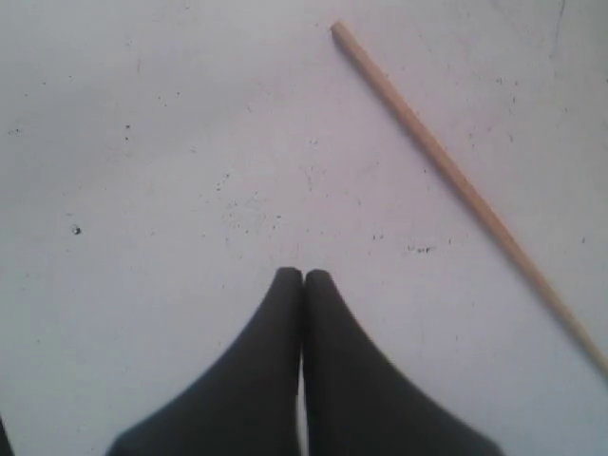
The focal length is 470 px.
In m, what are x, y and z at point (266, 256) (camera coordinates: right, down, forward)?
(-0.020, 0.027, 0.253)

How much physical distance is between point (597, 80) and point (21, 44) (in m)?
0.319

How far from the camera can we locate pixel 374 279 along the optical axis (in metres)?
0.247

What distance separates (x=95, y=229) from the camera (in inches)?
10.37

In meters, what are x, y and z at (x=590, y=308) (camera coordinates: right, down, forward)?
(0.143, 0.050, 0.235)

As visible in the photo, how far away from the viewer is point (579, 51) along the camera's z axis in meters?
0.246

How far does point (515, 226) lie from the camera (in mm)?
241

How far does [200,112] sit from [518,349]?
208 millimetres

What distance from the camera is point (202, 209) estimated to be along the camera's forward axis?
0.258 m

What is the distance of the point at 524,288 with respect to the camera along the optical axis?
9.43 inches

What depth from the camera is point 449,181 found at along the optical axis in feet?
0.811

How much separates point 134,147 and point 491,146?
194 mm

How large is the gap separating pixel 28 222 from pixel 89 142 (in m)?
0.057

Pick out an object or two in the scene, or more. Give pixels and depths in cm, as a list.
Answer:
- single thin wooden chopstick (456,180): 24.3 cm

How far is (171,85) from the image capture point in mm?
265
